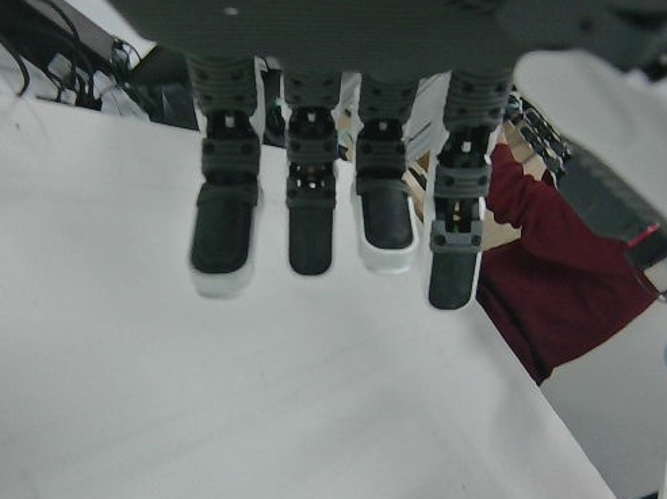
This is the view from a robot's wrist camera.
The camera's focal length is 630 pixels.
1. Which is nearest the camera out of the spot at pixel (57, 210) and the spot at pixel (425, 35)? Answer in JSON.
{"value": "spot at pixel (425, 35)"}
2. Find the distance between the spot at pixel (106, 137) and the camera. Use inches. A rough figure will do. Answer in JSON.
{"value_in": 28}
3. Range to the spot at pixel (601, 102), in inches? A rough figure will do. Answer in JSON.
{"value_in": 3}
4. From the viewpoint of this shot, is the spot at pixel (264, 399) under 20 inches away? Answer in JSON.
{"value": false}
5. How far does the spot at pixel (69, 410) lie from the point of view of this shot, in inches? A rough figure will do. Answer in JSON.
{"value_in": 19}
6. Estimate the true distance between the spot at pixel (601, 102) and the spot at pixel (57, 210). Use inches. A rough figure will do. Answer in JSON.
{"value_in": 23}
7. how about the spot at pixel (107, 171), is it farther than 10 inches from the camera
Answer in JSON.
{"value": true}
